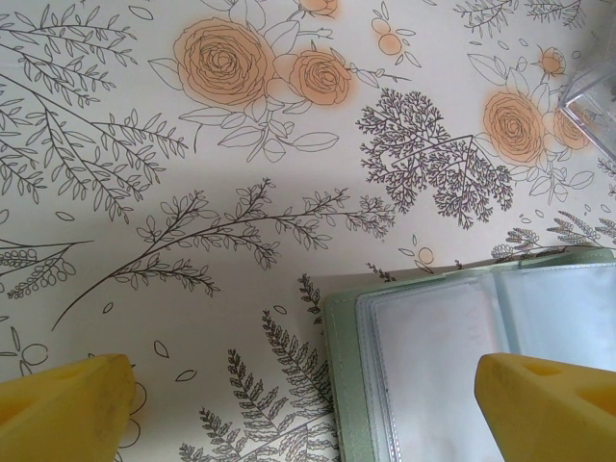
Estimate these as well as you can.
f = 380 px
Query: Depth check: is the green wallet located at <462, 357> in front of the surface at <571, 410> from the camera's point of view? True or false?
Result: False
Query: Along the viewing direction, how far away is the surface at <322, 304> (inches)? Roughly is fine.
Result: 6
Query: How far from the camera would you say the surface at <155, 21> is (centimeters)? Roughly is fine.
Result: 15
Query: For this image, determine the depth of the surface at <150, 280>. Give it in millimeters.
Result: 129
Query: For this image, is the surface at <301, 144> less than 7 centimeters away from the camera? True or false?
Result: False
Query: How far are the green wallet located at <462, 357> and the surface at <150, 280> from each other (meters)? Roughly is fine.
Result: 0.12
